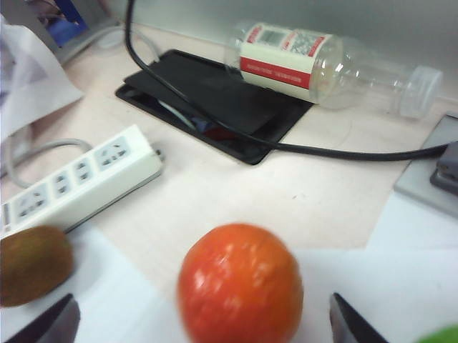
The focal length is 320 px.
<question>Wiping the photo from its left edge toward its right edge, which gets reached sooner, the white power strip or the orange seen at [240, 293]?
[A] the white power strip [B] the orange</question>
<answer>[A]</answer>
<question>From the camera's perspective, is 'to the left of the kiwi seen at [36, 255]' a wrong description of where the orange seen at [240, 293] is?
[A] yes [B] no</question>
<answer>[A]</answer>
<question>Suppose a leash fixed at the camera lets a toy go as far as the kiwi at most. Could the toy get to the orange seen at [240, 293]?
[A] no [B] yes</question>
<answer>[B]</answer>
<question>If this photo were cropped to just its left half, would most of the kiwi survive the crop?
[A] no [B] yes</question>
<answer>[B]</answer>
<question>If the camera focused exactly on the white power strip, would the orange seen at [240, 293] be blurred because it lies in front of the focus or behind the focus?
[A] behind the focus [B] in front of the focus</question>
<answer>[B]</answer>
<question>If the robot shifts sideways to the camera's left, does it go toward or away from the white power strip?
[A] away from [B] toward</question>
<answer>[B]</answer>
